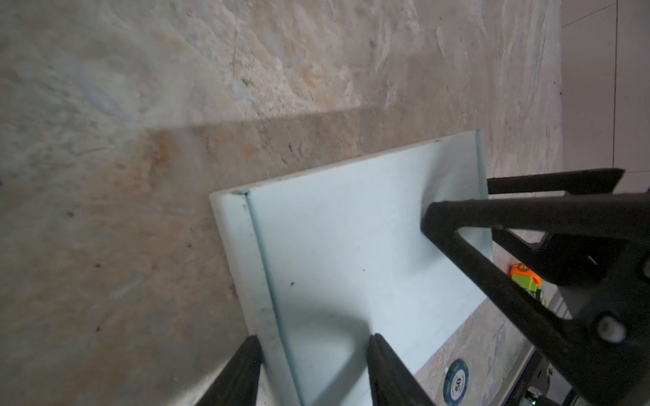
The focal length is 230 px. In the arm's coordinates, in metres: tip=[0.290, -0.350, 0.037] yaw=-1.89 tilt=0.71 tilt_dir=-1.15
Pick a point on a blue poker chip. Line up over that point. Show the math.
Blue poker chip: at (456, 381)
Where the gripper would land: (311, 347)
Gap right in the image ≈ 0.180 m
Gap up in the image ≈ -0.098 m
Image right, in the arm's axes = (cos(yaw), sin(yaw)) = (cos(-1.89), sin(-1.89)) = (-0.314, -0.949)
Image up, in the arm's axes = (-sin(yaw), cos(yaw)) = (0.949, -0.314)
Move = gap right * image right + gap up * image up = 0.180 * (-0.314, -0.949) + (-0.098) * (0.949, -0.314) = (-0.150, -0.140) m
Target = tip + move = (0.290, -0.350) + (-0.150, -0.140) = (0.140, -0.490) m
Length of the move = sqrt((-0.150)^2 + (-0.140)^2) = 0.205 m
Lined up before moving (within 0.02 m)? 0.205 >= 0.02, so no
